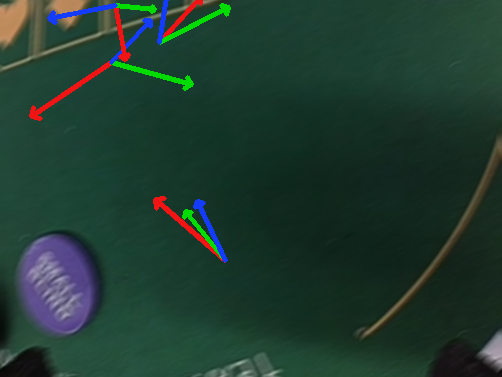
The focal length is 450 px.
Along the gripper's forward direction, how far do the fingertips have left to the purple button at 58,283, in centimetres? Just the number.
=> 8.1
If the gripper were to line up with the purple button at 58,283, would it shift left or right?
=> left
